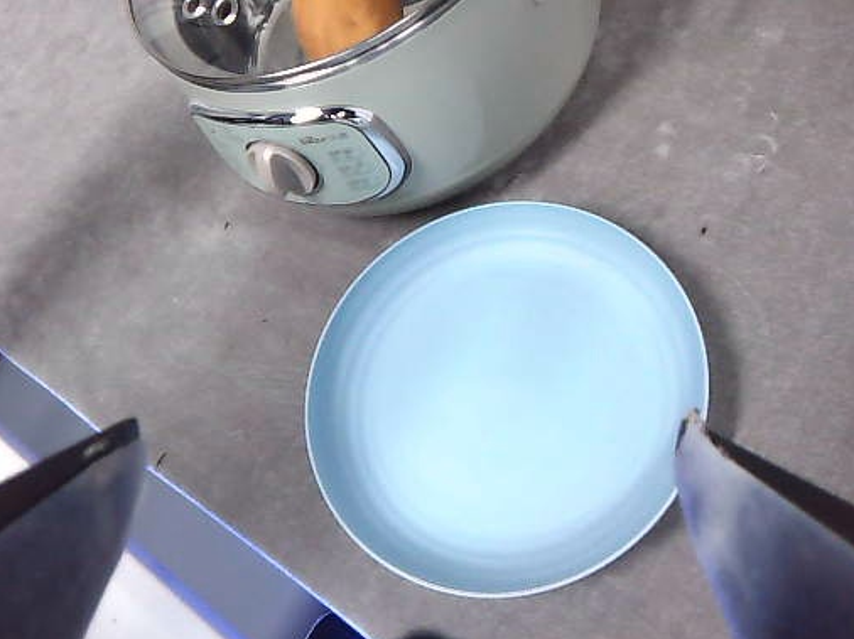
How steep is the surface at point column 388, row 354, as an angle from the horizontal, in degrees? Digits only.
8
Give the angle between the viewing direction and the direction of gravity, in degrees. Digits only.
32
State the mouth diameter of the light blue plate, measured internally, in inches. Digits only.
8
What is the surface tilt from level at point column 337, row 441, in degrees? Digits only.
33
